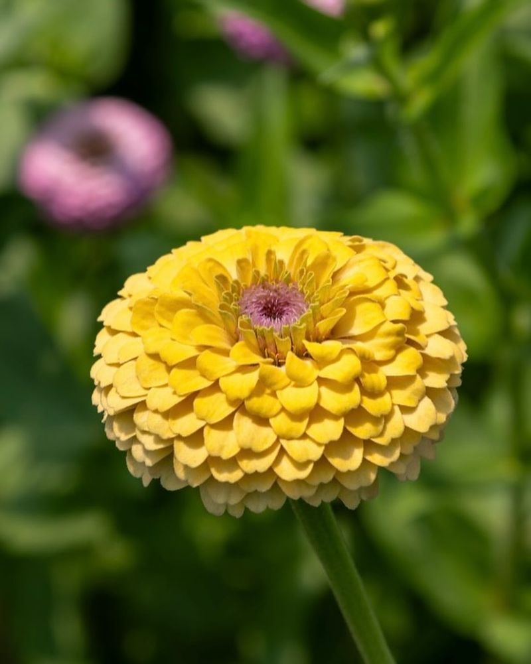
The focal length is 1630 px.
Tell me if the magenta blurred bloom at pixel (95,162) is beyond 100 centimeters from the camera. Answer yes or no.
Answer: no
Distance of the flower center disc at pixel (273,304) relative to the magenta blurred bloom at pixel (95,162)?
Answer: approximately 33.3 centimeters
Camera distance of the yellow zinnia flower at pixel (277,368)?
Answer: approximately 34.4 centimeters
